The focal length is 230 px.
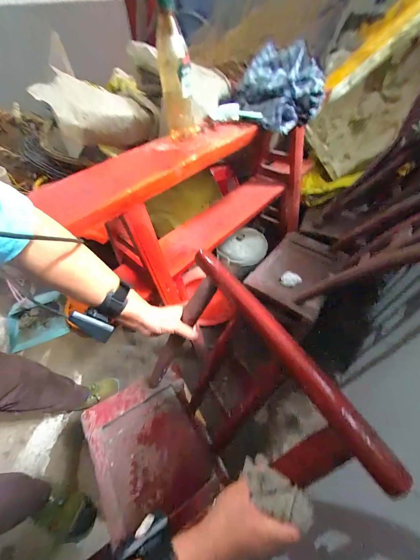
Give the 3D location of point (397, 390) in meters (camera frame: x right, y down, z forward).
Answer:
(0.503, 0.297, 0.607)

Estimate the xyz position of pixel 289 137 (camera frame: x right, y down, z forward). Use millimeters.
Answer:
(274, -492, 783)

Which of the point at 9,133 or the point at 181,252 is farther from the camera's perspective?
the point at 9,133

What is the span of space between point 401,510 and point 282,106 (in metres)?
0.939

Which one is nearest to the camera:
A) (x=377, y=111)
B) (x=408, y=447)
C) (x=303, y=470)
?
(x=303, y=470)

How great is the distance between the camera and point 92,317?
0.367 metres

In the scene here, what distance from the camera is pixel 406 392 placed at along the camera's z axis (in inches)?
23.45

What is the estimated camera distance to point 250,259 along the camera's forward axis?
1.057m

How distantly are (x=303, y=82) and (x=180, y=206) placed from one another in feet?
1.751

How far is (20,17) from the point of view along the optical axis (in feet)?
2.806

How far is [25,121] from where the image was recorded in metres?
1.202

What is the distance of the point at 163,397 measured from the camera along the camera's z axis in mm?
625

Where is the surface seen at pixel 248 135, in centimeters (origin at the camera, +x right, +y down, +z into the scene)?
(9.4, -35.3, 55.4)

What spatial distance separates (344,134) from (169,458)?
4.923 feet

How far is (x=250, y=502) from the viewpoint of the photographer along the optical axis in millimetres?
296

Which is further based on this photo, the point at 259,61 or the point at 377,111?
the point at 377,111

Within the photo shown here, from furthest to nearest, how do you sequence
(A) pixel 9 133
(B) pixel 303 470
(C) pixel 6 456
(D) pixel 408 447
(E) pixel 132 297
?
1. (A) pixel 9 133
2. (C) pixel 6 456
3. (D) pixel 408 447
4. (E) pixel 132 297
5. (B) pixel 303 470

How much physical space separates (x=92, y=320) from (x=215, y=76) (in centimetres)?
72.4

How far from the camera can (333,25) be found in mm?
1046

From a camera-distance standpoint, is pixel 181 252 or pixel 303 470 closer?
pixel 303 470

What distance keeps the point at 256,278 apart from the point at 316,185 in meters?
0.636

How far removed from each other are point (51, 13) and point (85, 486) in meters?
1.611

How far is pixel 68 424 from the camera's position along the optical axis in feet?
2.866
